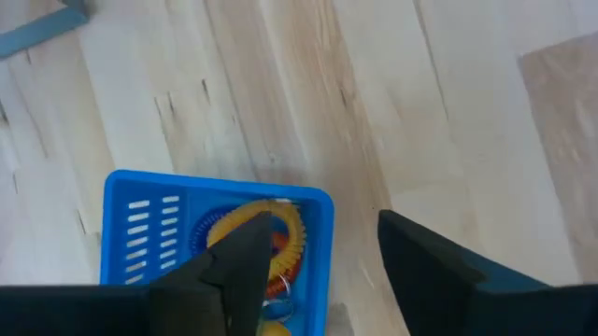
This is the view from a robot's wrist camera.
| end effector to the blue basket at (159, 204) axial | 7 centimeters |
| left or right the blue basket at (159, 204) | Left |
